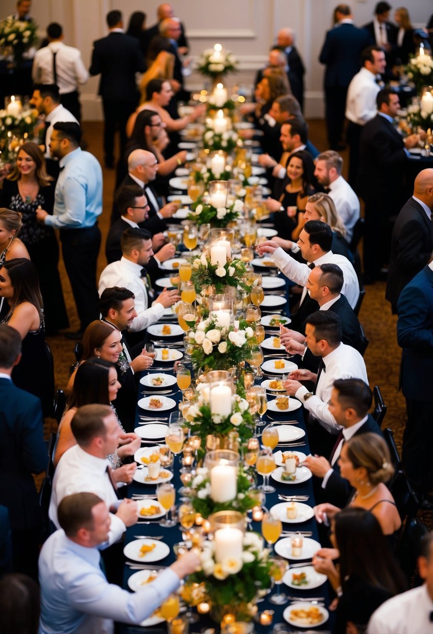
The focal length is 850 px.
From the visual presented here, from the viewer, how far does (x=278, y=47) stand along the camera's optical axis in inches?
484

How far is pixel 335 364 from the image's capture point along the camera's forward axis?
178 inches

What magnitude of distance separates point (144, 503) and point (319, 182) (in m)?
4.09

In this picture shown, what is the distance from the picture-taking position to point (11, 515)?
390 centimetres

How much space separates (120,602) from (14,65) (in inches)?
425

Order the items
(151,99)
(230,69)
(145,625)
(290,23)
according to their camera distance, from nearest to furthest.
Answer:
(145,625) → (151,99) → (230,69) → (290,23)

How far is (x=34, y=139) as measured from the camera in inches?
319

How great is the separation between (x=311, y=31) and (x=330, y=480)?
1219cm

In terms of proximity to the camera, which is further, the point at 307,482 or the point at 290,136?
the point at 290,136

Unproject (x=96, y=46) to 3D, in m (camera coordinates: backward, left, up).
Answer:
(-11.34, 1.60, 3.61)

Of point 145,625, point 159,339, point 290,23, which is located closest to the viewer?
point 145,625

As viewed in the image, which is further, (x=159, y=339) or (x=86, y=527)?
(x=159, y=339)

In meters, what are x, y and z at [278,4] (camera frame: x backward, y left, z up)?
(-14.34, -1.04, 5.27)

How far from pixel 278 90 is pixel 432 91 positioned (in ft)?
5.88

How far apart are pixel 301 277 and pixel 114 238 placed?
1.46 meters

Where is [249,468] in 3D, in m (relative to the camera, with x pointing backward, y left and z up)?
(-3.75, -0.15, -0.67)

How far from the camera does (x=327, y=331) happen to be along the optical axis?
14.7ft

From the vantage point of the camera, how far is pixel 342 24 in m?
12.5

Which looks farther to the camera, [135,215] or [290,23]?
[290,23]

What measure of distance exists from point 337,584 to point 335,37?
10737mm

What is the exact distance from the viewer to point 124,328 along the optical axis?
5145mm

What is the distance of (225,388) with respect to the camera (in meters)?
3.72

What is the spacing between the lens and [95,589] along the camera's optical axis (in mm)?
3107
